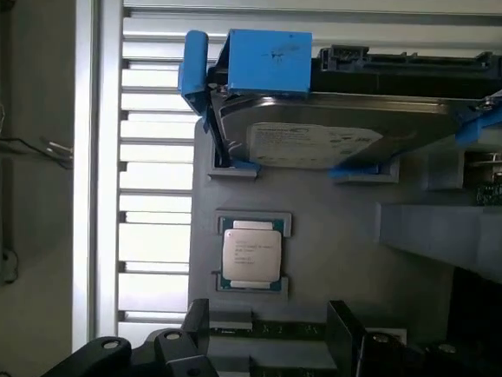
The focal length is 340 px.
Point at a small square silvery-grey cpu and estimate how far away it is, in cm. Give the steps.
Pixel: (251, 251)
Opposite edges: (222, 257), (280, 259)
Size in the image = √((280 − 222)² + (259 − 257)²) = 58 px
Actual size ≈ 4.2 cm
Depth = focal length × actual size ÷ size in the image = 340 × 4.2 ÷ 58 = 24.6 cm
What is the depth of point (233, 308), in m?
0.261
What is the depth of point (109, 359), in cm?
8.7
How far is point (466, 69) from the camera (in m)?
0.110
